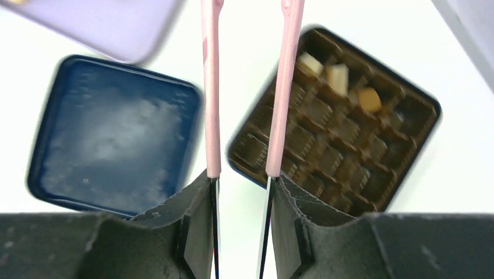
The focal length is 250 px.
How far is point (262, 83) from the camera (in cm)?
32.8
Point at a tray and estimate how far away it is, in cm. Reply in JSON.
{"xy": [113, 147], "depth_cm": 31.6}
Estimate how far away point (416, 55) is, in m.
0.34
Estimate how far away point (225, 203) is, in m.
0.32
